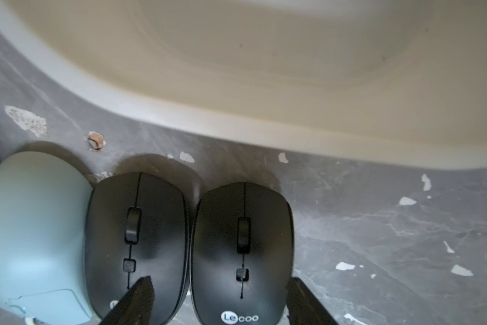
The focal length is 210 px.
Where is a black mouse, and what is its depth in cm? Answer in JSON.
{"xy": [136, 229], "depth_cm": 10.6}
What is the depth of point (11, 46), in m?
0.103
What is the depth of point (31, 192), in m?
0.103
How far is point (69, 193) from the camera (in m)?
0.109
